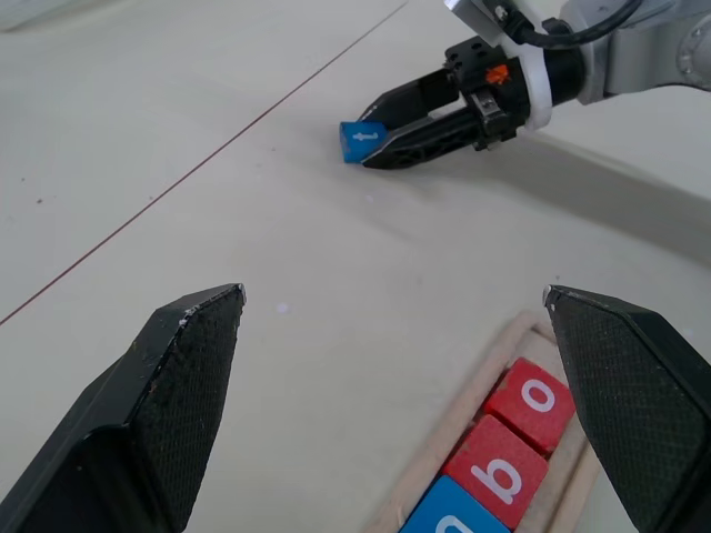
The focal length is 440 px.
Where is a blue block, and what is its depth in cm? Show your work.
Location: (361, 138)
Opposite edges: (341, 142), (381, 142)
Size in pixels = 381 - 341 = 40 px
Actual size: about 2.5 cm
Distance = focal length * actual size / size in pixels = 440 * 2.5 / 40 = 27.5 cm
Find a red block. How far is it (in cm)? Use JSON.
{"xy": [494, 465], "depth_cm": 16.7}
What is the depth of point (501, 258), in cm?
23.9
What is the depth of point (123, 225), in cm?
22.0
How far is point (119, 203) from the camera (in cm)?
22.5
